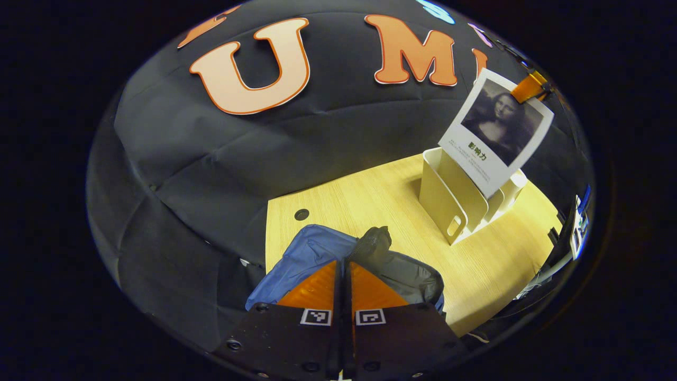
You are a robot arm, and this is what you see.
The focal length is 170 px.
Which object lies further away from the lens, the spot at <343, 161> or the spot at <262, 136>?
the spot at <343, 161>
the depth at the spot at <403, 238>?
456 mm
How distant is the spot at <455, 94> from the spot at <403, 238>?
645 mm
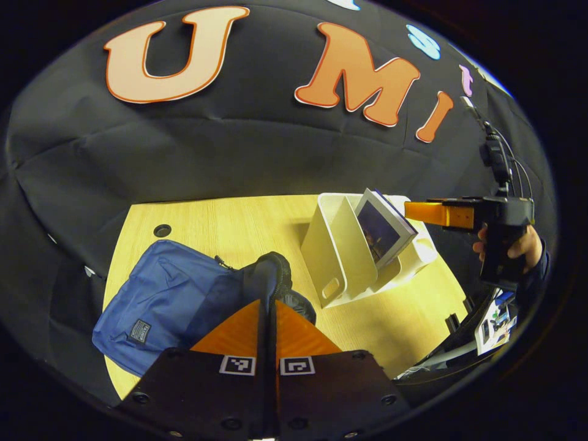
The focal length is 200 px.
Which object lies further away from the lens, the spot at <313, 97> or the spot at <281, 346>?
the spot at <313, 97>
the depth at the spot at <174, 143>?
397 mm
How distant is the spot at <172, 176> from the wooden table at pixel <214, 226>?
217 mm
